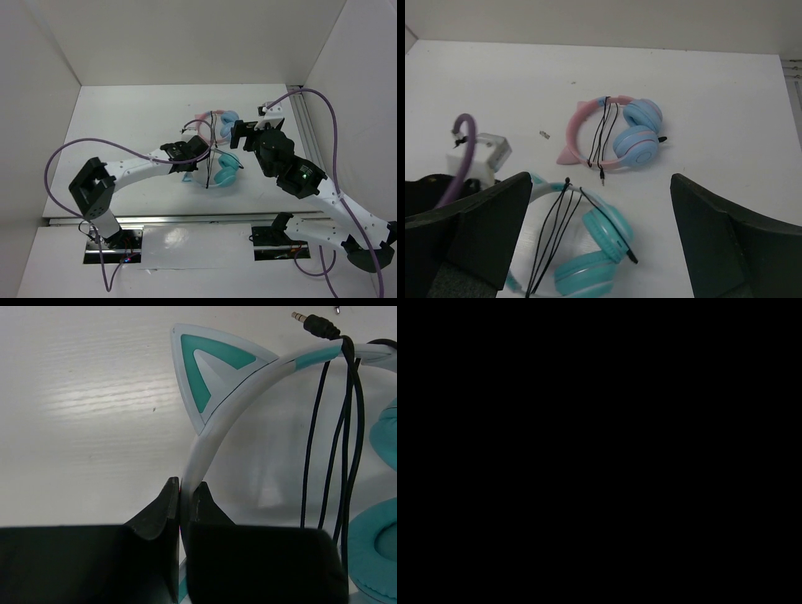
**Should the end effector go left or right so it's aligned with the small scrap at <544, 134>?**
left

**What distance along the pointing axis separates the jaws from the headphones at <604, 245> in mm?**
30 mm

